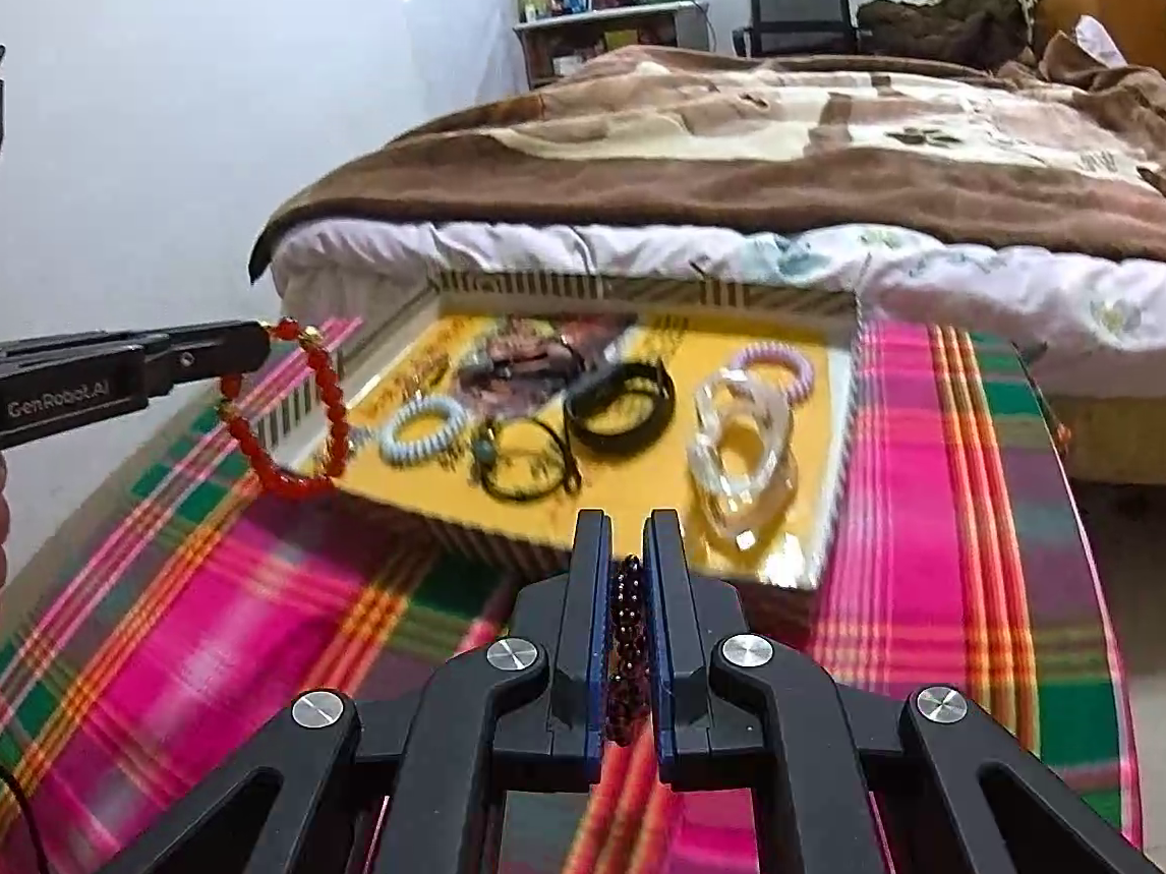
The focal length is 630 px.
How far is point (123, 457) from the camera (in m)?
1.11
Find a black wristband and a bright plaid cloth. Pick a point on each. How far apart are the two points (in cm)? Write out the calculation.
Black wristband: at (604, 385), depth ≈ 35.6 cm
Bright plaid cloth: at (220, 601), depth ≈ 26.8 cm
Offset across the image ≈ 23.5 cm
Depth offset = 35.6 − 26.8 = 8.8 cm
Total distance = √(offset across the image² + depth offset²) = √(23.5² + 8.8²) = 25.1 cm
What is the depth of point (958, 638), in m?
0.21
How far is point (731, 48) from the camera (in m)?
2.50
